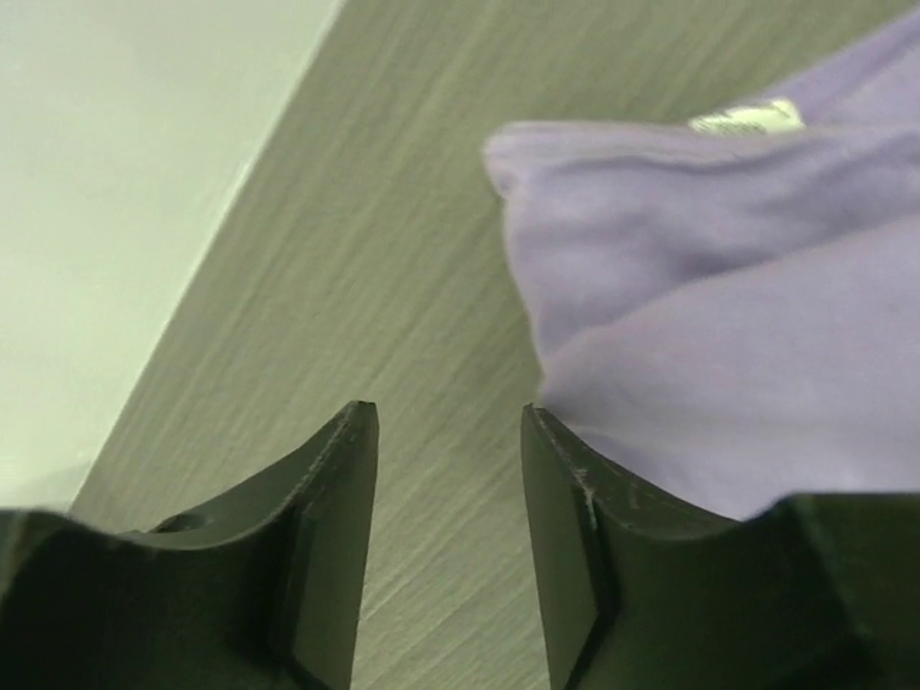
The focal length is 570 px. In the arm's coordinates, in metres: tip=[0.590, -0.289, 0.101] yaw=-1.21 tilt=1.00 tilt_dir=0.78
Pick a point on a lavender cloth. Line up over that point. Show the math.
Lavender cloth: at (720, 286)
Going straight down, the gripper lands at: (560, 395)
Error right in the picture ≈ 0.061 m
Error up in the picture ≈ 0.035 m
Picture right, in the arm's axes = (cos(yaw), sin(yaw)) = (cos(-1.21), sin(-1.21)) = (0.353, -0.936)
Picture up, in the arm's axes = (-sin(yaw), cos(yaw)) = (0.936, 0.353)
Move = error right · picture right + error up · picture up = 0.061 · (0.353, -0.936) + 0.035 · (0.936, 0.353) = (0.054, -0.045) m
Goal = tip + move = (0.590, -0.289) + (0.054, -0.045) = (0.644, -0.334) m
Length of the move = √(0.054² + (-0.045)²) = 0.070 m
Lined up already (within 0.02 m)? 0.070 ≥ 0.02, so no
